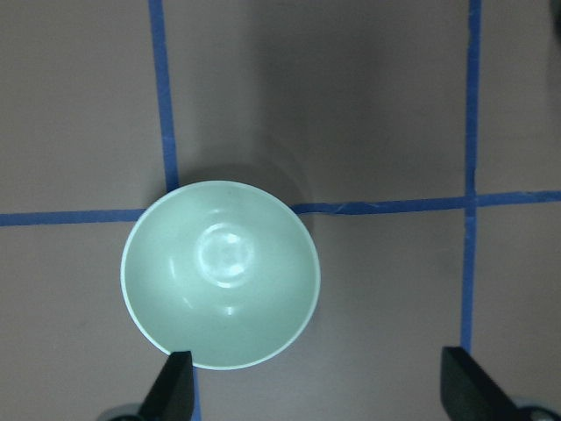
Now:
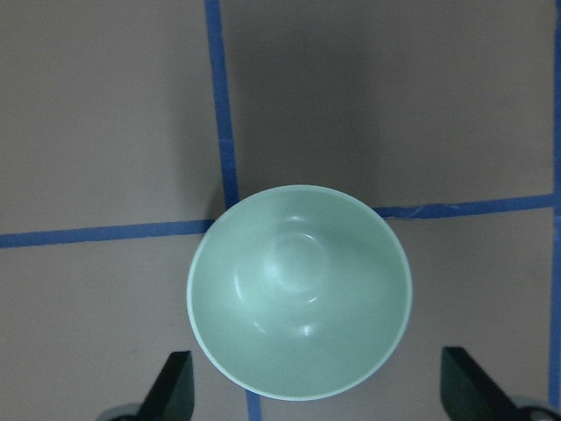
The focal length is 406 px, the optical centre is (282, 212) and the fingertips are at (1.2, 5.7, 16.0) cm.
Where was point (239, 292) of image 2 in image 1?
[174, 274]
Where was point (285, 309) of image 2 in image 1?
[215, 290]
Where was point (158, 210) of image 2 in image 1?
[106, 199]
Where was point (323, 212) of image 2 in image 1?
[248, 207]
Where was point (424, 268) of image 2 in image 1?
[344, 258]
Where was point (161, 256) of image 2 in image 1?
[109, 240]
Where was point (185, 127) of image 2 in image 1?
[130, 125]
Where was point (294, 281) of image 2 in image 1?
[225, 266]
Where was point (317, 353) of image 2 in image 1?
[241, 329]
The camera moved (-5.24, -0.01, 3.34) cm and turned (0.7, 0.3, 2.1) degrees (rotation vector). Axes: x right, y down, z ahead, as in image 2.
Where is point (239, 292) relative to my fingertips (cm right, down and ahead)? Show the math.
In image 1: (174, 274)
Lens distortion: small
With the camera's turn undone = (174, 274) rotated by (-0.7, -0.3, -2.1) degrees = (174, 283)
Disparity in x = 174 - 239 = -65 px
Pixels from centre = 174 - 282 = -108 px
Depth = (focal length × move right - pixels from centre × move ahead) / disparity = (406 × (-5.24) - (-108) × 3.34) / (-65) = (-2127.44 - (-360.72)) / (-65) = -1766.72 / (-65) = 27.2 cm
Right of the camera = (x - centre x) × depth / focal length = (239 - 282) × 27.2 / 406 = -2.9 cm
Down from the camera = (y - centre y) × depth / focal length = (292 - 212) × 27.2 / 406 = 5.4 cm
From the fingertips = (right, down, depth) - fingertips = (-2.9, 5.4, 27.2) - (1.2, 5.7, 16.0) = (-4.1, -0.3, 11.2) cm
Between the fingers? no
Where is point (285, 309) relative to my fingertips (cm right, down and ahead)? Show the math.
In image 1: (215, 290)
Lens distortion: small
With the camera's turn undone = (215, 290) rotated by (-0.7, -0.3, -2.1) degrees = (216, 298)
Disparity in x = 216 - 285 = -69 px
Pixels from centre = 216 - 282 = -66 px
Depth = (focal length × move right - pixels from centre × move ahead) / disparity = (406 × (-5.24) - (-66) × 3.34) / (-69) = (-2127.44 - (-220.44)) / (-69) = -1907 / (-69) = 27.6 cm
Right of the camera = (x - centre x) × depth / focal length = (285 - 282) × 27.6 / 406 = 0.2 cm
Down from the camera = (y - centre y) × depth / focal length = (309 - 212) × 27.6 / 406 = 6.6 cm
From the fingertips = (right, down, depth) - fingertips = (0.2, 6.6, 27.6) - (1.2, 5.7, 16.0) = (-1.0, 0.9, 11.6) cm
Between the fingers? no
